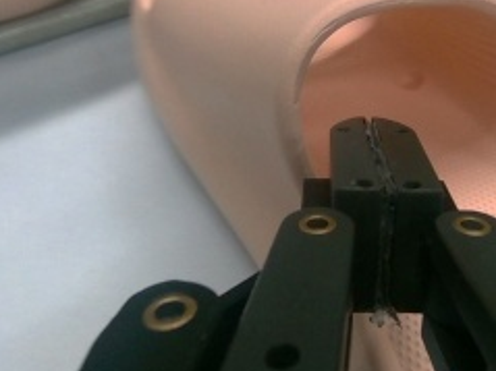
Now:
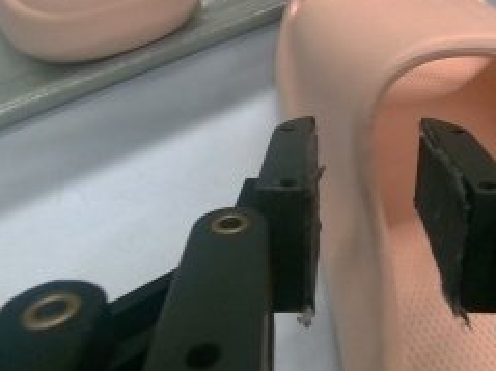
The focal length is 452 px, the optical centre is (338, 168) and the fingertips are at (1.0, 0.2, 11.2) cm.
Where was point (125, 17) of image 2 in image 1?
out of view
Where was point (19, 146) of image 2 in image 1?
out of view
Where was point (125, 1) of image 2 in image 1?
out of view
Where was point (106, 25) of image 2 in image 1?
out of view
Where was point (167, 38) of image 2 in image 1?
[44, 12]
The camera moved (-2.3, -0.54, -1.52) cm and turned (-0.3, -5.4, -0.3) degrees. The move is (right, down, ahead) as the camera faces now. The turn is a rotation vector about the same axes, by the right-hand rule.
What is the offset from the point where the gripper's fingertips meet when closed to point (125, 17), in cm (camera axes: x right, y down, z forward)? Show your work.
Match in image 1: out of view, so can't triangulate
Depth ≈ 19.1 cm
Right of the camera = (x − centre x) × depth ÷ focal length = (125 − 338) × 19.1 ÷ 452 = -9.0 cm
Down from the camera = (y − centre y) × depth ÷ focal length = (17 − 168) × 19.1 ÷ 452 = -6.4 cm
From the fingertips = (right, down, depth) − fingertips = (-9.0, -6.4, 19.1) − (1.0, 0.2, 11.2) = (-10.0, -6.6, 7.9) cm
Between the fingers? no
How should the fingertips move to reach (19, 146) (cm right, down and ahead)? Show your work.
Match in image 1: out of view, so can't triangulate
Depth ≈ 18.4 cm
Right of the camera = (x − centre x) × depth ÷ focal length = (19 − 338) × 18.4 ÷ 452 = -13.0 cm
Down from the camera = (y − centre y) × depth ÷ focal length = (146 − 168) × 18.4 ÷ 452 = -0.9 cm
From the fingertips = (right, down, depth) − fingertips = (-13.0, -0.9, 18.4) − (1.0, 0.2, 11.2) = (-14.0, -1.1, 7.2) cm
Between the fingers? no
